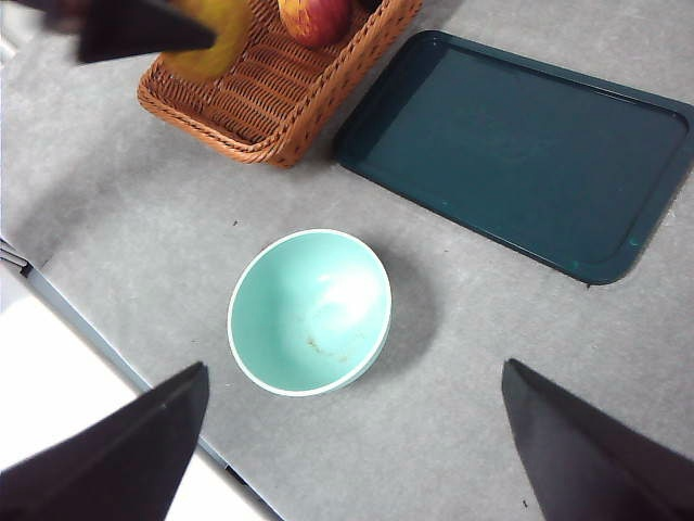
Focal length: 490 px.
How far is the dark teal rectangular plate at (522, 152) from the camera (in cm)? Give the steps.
Real size ≈ 27.0 cm
Edge pixels: (380, 74), (668, 208)
Size in pixels = √((668 - 380)² + (208 - 74)²) = 318 px
Depth = focal length · real size / size in pixels = 490 · 27.0 / 318 = 41.6 cm
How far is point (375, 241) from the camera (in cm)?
40.5
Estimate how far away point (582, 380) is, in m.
0.321
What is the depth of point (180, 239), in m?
0.463
